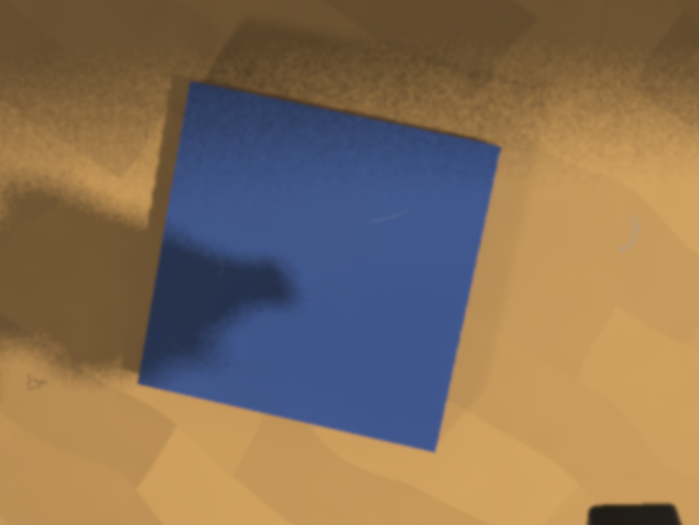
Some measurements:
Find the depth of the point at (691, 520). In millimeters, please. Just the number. 159
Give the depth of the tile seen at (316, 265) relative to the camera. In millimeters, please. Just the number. 161
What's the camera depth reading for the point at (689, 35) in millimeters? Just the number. 149
